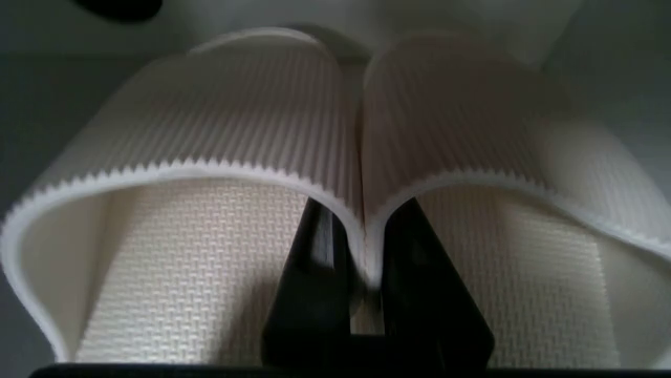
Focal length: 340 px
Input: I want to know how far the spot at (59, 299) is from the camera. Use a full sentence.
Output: In this image, the depth of the spot at (59, 299) is roughly 10.6 cm.
